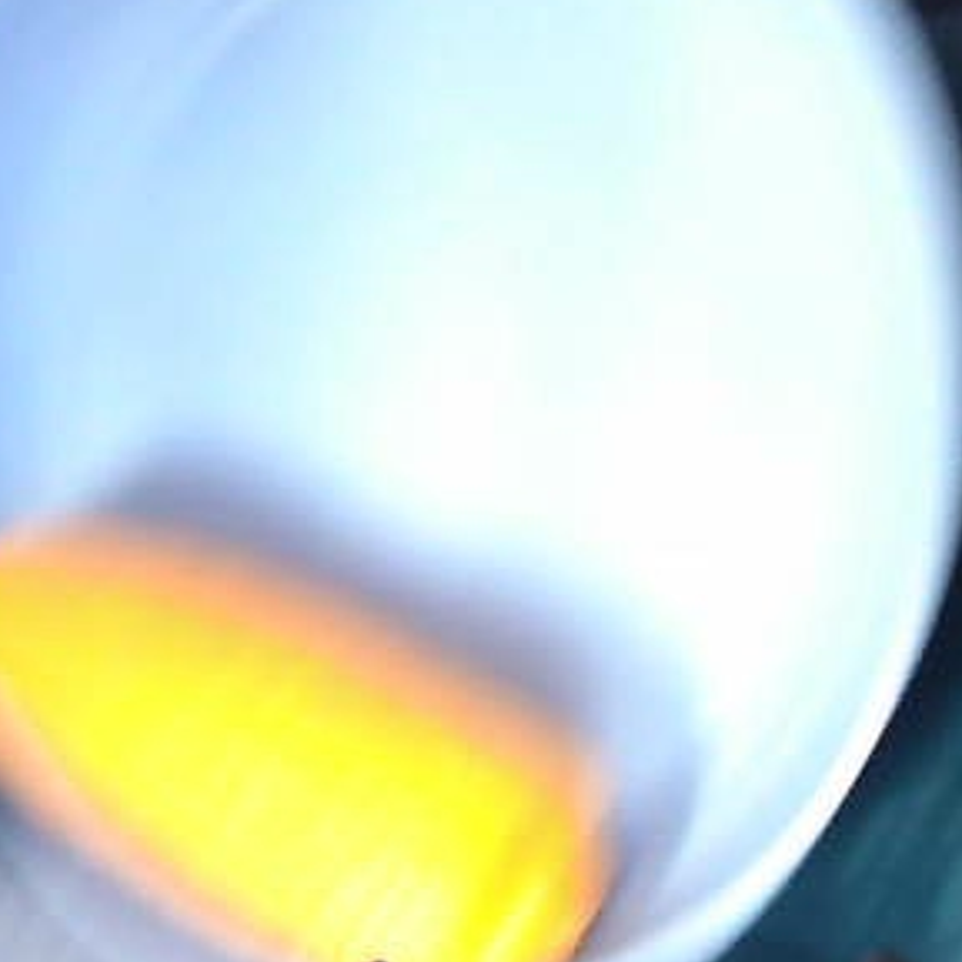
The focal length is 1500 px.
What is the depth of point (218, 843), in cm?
22.5
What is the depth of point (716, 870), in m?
0.211
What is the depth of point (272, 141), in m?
0.258
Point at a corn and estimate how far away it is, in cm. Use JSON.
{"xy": [268, 763], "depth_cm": 22.0}
